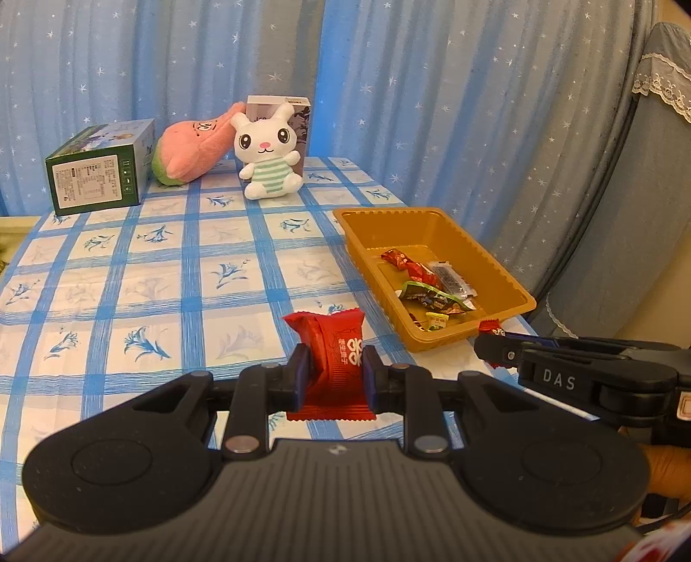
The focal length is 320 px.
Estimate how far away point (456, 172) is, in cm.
100.4
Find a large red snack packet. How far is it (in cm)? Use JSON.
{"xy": [334, 338], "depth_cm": 15.0}
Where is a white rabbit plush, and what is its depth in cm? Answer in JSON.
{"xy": [264, 143], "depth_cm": 57.1}
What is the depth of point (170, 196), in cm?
59.7
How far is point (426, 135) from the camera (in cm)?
88.5
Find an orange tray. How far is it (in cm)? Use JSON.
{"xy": [423, 233], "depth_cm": 57.7}
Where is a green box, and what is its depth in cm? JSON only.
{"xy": [102, 168], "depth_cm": 47.4}
